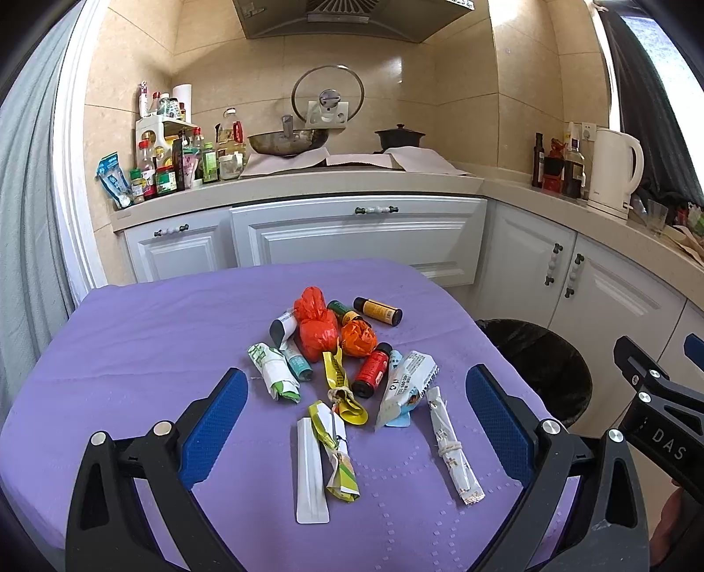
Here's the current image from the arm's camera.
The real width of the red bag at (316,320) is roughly 1.7 inches.
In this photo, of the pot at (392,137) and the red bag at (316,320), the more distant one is the pot.
